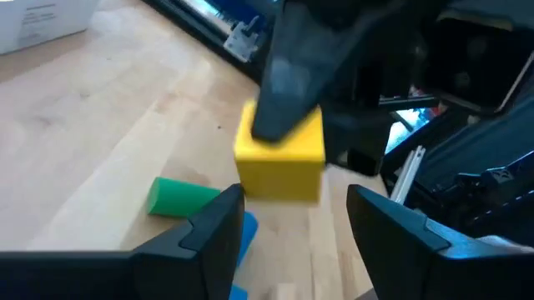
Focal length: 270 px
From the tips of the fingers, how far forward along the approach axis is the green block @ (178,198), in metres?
0.097m.

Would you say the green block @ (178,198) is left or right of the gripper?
Left.

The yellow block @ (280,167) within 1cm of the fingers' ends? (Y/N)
N.

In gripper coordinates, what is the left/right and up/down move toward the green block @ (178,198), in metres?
0.084m to the left, 0.055m down.

